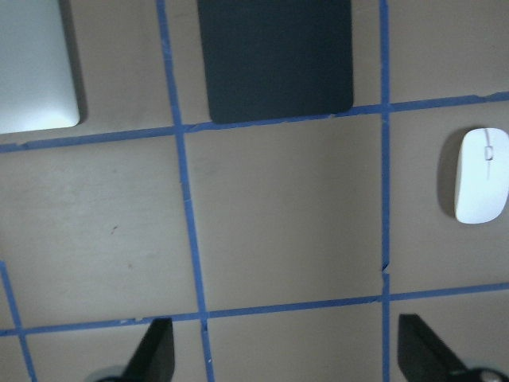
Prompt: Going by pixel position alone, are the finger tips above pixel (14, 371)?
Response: yes

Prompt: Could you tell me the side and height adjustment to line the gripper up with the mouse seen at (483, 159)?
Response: right by 0.25 m, up by 0.06 m

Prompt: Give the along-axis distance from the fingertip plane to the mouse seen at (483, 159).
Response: around 0.27 m

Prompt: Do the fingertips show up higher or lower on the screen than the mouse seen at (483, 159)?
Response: lower

